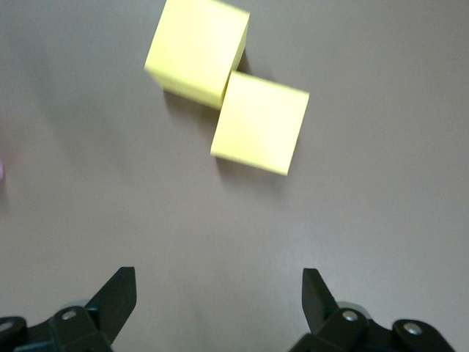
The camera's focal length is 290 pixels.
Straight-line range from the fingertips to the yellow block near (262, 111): 124 mm.
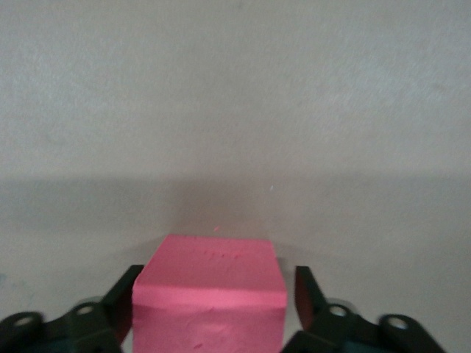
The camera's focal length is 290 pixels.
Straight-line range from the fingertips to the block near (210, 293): 57 mm.
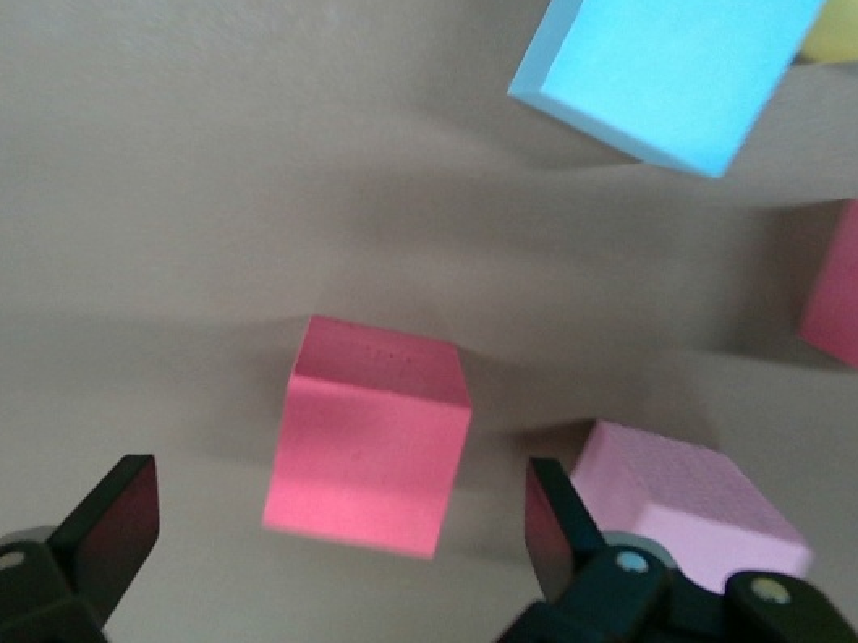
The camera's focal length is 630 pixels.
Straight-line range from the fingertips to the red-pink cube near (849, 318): 203 mm.
